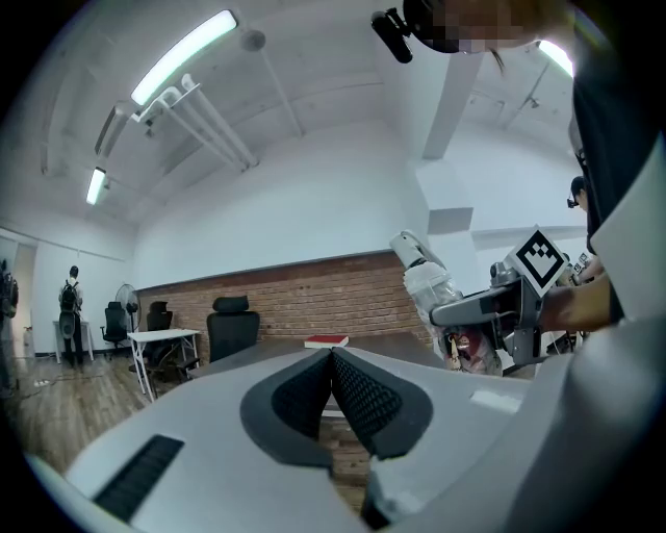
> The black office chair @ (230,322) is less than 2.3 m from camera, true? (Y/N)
Y
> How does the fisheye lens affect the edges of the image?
The corners are dark and the view looks curved towards the edges.
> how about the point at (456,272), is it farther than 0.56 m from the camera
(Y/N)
Y
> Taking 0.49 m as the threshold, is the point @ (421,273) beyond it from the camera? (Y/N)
N
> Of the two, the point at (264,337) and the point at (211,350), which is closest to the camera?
The point at (211,350)
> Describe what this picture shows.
A wide-angle view past a gripper's dark jaws shows a white-walled room with a low brick section, office chairs, a white table and, on the right, a person with another gripper device bearing a black-and-white square marker.
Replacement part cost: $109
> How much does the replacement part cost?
The replacement part costs $109.
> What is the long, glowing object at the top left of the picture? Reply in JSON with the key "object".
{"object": "ceiling light"}
